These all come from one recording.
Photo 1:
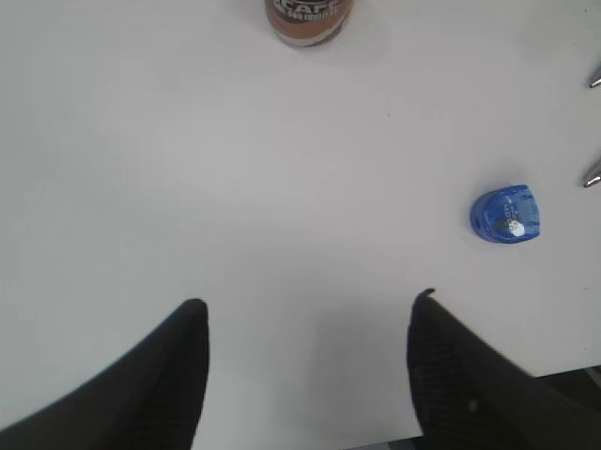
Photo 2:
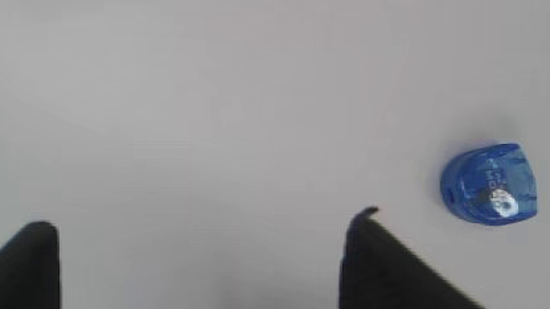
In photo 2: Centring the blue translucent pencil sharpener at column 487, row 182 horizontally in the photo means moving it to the left.
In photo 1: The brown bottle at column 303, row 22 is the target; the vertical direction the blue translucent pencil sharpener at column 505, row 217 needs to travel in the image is up.
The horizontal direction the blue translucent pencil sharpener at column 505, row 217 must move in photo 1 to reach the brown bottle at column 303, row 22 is left.
